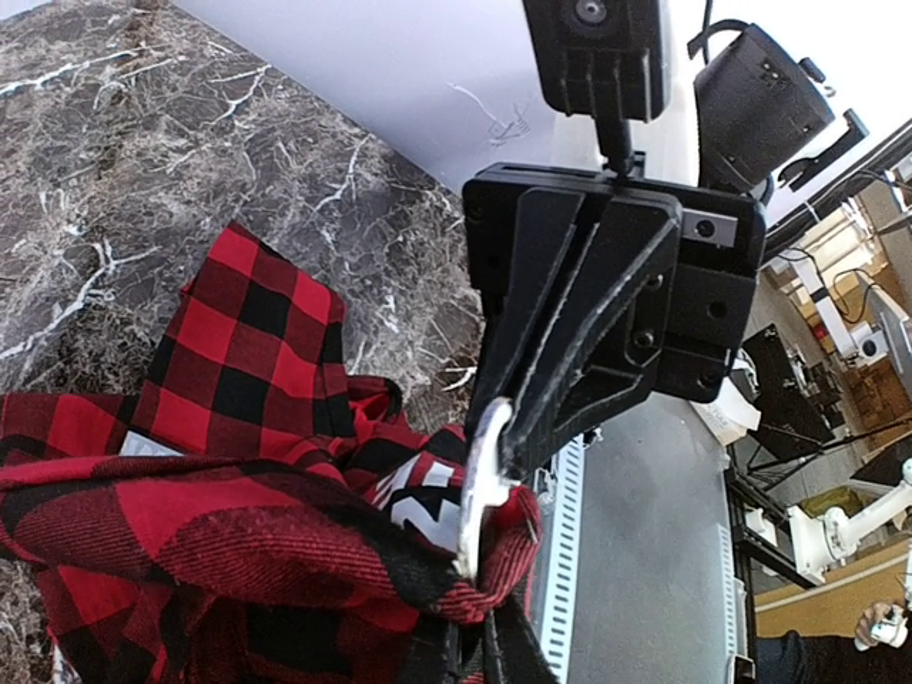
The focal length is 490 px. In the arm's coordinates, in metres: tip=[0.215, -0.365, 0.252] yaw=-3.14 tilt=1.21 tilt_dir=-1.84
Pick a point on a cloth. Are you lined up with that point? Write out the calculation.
Cloth: at (280, 552)
Spot straight below the gripper: (238, 637)
Gap right in the image ≈ -0.033 m (as if seen from straight overhead; perspective puts the point's pixel right of the landing spot)
Gap up in the image ≈ 0.009 m
Image right, in the arm's axes = (cos(yaw), sin(yaw)) = (cos(-3.14), sin(-3.14)) = (-1.000, -0.002)
Image up, in the arm's axes = (-sin(yaw), cos(yaw)) = (0.002, -1.000)
Move = gap right × image right + gap up × image up = -0.033 × (-1.000, -0.002) + 0.009 × (0.002, -1.000) = (0.033, -0.009) m
Goal = tip + move = (0.215, -0.365) + (0.033, -0.009) = (0.248, -0.374) m
Length of the move = √(0.033² + (-0.009)²) = 0.034 m
Lined up (within 0.02 m)? 0.034 ≥ 0.02, so no
